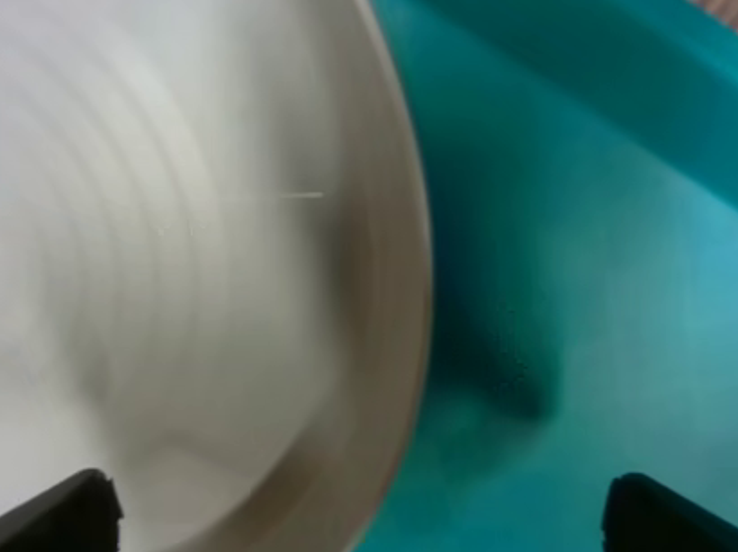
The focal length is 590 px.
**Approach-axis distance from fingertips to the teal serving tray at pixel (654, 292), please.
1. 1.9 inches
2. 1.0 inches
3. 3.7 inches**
2. 1.0 inches

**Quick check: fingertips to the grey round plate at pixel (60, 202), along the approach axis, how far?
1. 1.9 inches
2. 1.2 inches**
2. 1.2 inches

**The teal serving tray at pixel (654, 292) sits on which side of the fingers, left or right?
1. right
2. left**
1. right

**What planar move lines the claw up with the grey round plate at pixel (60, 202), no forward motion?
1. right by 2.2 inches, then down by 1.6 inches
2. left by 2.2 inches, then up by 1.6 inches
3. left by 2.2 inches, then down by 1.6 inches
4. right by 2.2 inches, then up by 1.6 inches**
2. left by 2.2 inches, then up by 1.6 inches

